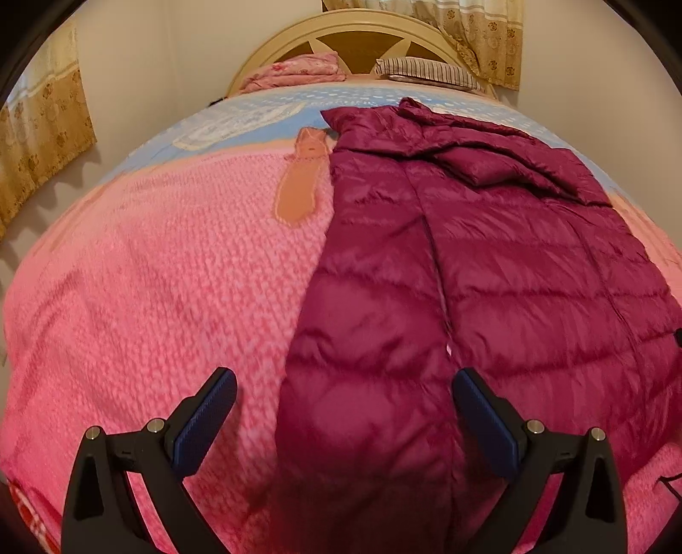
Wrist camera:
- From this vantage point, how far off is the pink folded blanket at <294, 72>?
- approximately 0.972 m
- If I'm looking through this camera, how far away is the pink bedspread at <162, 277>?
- approximately 0.156 m
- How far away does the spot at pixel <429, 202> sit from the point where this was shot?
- approximately 0.178 m
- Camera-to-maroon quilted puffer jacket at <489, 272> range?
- approximately 0.129 m
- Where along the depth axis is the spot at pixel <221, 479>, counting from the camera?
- approximately 0.087 m
